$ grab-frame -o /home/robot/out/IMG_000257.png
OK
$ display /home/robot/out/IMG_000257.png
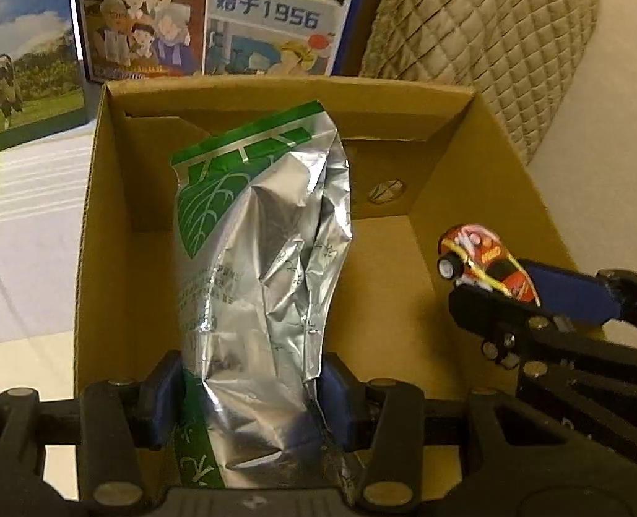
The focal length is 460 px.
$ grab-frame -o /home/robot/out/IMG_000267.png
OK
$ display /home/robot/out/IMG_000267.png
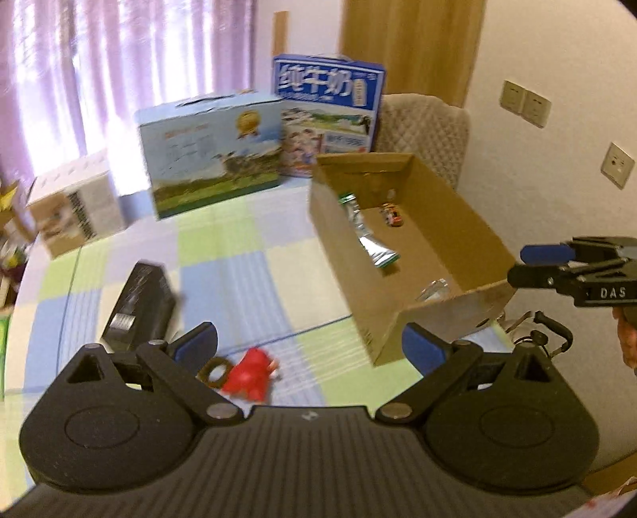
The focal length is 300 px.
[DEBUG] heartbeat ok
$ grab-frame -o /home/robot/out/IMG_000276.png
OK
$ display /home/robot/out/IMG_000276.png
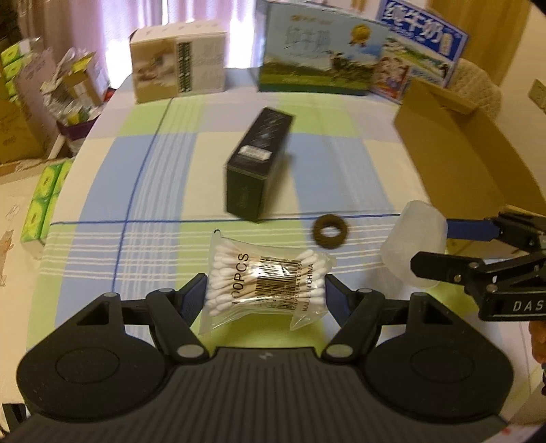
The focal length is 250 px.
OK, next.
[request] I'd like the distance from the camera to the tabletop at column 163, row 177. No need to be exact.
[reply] That's 13 inches.
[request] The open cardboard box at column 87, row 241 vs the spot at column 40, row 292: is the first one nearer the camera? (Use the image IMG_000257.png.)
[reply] Yes.
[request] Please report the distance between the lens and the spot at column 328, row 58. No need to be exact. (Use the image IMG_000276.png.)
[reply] Roughly 18 inches.
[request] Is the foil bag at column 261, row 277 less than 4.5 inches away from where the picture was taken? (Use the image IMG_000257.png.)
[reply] No.
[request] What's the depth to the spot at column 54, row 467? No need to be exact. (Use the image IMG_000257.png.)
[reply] Roughly 8 inches.
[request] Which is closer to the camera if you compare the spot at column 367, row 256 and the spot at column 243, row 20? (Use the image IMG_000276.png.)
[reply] Pretty sure it's the spot at column 367, row 256.
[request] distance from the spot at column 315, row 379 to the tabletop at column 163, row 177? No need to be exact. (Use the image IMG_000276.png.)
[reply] Approximately 13 inches.
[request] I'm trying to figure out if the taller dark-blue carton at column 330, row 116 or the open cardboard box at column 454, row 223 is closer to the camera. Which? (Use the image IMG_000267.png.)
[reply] The open cardboard box, I think.
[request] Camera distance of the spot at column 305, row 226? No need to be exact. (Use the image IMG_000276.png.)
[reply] 12 inches or so.
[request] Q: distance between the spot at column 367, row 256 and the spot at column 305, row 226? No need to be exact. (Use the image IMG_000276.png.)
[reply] I get 3 inches.
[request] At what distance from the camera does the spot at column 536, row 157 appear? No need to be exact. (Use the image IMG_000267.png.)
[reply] Roughly 26 inches.
